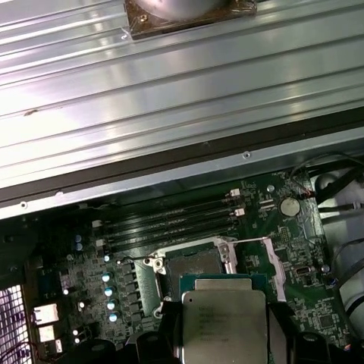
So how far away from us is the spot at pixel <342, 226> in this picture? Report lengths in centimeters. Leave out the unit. 32.0
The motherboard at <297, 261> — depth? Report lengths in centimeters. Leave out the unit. 30.6
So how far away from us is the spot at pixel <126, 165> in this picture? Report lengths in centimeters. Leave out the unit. 18.3
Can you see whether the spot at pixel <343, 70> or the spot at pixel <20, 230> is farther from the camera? spot at pixel <343, 70>
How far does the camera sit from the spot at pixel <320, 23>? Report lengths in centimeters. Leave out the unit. 36.1
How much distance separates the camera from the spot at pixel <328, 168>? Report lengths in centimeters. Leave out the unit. 33.0
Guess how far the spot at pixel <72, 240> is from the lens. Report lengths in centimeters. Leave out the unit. 33.3
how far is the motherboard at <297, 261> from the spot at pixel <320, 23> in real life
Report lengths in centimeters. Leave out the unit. 29.1
